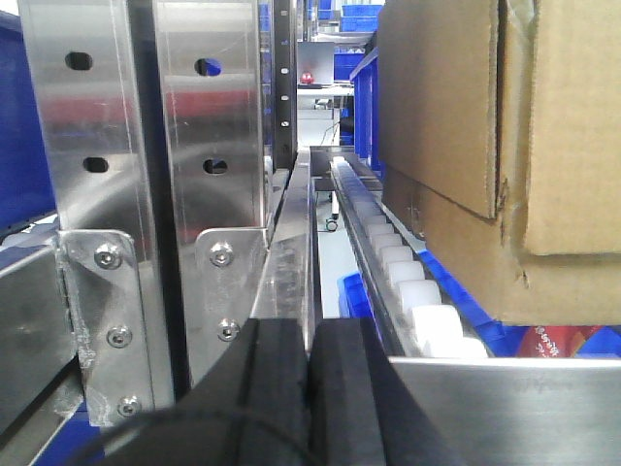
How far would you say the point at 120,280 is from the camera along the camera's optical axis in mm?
261

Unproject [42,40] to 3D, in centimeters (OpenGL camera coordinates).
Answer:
(-11.9, 7.9, -22.3)

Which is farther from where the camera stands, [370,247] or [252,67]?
[370,247]

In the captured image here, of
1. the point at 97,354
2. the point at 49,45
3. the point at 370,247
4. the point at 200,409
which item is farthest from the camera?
the point at 370,247

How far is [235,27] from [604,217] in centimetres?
18.5

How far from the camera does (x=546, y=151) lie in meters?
0.203

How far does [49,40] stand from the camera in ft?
0.734

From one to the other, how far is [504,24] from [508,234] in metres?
0.093

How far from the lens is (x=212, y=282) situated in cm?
26.8

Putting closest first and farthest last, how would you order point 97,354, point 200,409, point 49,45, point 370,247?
point 200,409
point 49,45
point 97,354
point 370,247

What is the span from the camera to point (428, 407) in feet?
0.470

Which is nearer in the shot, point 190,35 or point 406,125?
point 190,35

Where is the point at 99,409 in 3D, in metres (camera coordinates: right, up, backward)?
(-0.118, -0.117, -0.286)

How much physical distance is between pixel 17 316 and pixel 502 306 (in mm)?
234

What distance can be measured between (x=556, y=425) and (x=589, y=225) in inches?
3.68

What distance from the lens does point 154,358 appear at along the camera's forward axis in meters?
0.281

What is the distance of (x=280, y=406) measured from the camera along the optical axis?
76mm

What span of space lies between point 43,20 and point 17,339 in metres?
0.151

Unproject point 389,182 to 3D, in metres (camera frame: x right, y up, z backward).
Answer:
(0.092, 0.030, -0.487)

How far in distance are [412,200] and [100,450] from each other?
1.056ft

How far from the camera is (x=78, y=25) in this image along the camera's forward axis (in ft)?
0.728

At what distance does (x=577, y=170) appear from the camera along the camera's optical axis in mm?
204

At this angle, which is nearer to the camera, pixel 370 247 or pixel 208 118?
pixel 208 118
